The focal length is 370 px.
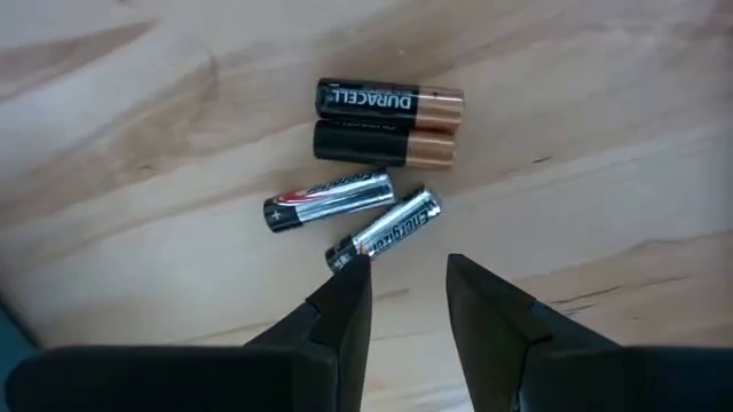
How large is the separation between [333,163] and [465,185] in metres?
0.051

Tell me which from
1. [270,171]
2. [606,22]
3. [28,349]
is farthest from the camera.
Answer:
[28,349]

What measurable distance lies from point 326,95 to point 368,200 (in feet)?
0.131

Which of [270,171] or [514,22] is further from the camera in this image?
[270,171]

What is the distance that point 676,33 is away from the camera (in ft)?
0.388

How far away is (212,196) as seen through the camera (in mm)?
153

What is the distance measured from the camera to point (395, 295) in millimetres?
164

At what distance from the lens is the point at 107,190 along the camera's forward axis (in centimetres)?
15.7

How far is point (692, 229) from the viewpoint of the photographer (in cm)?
14.1

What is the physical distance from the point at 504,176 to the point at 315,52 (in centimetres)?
8.2

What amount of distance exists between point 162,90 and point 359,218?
8.9 cm

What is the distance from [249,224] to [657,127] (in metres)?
0.159

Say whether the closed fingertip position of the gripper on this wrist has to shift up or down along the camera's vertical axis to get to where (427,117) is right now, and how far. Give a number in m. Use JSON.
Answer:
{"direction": "up", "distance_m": 0.049}

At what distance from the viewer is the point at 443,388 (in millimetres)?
181

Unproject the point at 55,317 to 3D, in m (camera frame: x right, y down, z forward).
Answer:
(-0.160, 0.055, 0.186)

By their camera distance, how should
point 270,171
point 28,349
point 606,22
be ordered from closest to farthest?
point 606,22
point 270,171
point 28,349

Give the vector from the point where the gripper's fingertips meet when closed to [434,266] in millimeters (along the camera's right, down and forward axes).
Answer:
(16, 6, 48)

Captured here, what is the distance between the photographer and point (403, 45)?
12.6cm

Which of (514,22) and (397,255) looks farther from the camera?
(397,255)

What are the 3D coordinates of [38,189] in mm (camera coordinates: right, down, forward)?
(-144, -8, 159)

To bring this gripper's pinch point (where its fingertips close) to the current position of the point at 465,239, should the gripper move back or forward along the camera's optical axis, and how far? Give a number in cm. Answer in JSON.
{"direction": "forward", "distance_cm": 4.2}

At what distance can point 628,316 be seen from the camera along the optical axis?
157 mm

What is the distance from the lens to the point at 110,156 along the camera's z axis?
0.494 feet

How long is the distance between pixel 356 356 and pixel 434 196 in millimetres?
78

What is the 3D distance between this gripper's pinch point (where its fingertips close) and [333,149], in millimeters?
50

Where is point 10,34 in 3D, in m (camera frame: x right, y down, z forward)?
(-0.132, -0.064, 0.136)
